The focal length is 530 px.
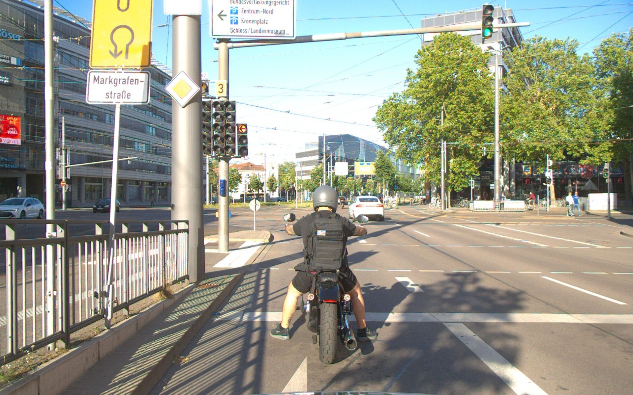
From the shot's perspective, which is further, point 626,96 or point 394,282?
point 626,96

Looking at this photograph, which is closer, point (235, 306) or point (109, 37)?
point (109, 37)

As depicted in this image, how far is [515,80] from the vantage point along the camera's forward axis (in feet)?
221

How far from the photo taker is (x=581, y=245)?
17336 mm

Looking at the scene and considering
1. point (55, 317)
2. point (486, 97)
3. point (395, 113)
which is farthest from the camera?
point (395, 113)

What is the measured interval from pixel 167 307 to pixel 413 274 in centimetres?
549

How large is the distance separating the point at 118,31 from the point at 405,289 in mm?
5789

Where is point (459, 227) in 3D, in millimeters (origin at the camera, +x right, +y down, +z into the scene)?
(6664, 1519, 25757)

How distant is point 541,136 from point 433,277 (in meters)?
57.4

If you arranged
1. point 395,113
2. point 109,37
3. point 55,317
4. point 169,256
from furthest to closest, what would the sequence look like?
point 395,113 > point 169,256 > point 109,37 > point 55,317

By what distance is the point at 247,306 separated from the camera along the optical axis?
740 centimetres

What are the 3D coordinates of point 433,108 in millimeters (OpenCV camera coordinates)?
(12960, -9426, 61527)

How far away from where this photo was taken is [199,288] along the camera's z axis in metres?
7.91

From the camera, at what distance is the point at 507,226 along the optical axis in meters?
26.3

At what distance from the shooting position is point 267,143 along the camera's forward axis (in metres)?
45.7

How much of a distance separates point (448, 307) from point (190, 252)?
401 cm

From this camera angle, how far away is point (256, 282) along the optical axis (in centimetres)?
926

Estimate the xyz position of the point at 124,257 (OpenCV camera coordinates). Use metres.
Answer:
(-4.46, 1.36, 12.02)

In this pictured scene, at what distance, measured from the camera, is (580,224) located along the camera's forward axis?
28.5 meters

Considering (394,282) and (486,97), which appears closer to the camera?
(394,282)

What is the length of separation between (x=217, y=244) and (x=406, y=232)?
887cm

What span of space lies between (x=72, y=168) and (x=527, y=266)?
7330cm

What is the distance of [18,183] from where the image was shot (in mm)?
72780
